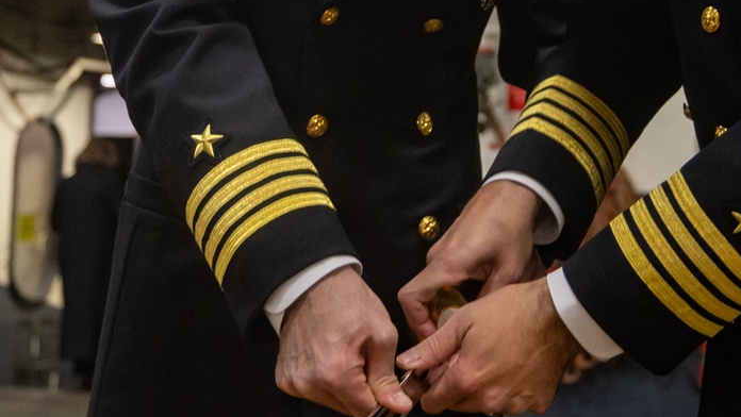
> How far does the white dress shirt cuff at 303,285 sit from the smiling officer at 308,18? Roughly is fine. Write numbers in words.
one foot
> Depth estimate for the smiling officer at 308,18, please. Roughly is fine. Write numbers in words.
eight feet
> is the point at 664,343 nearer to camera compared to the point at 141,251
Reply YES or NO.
YES
